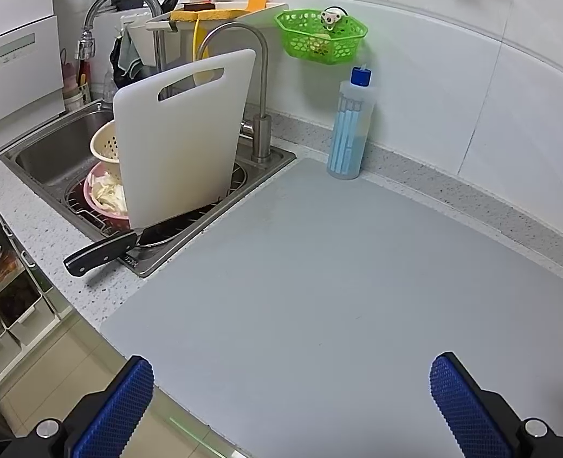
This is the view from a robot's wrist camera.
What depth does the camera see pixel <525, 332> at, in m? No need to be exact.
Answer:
0.37 m
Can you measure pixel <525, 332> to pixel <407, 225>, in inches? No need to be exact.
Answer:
10 in
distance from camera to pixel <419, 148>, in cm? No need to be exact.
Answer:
58 cm
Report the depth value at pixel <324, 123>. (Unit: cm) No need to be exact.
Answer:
67 cm
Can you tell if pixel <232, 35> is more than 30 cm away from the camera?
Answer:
yes
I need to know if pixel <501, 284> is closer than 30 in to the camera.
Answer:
yes
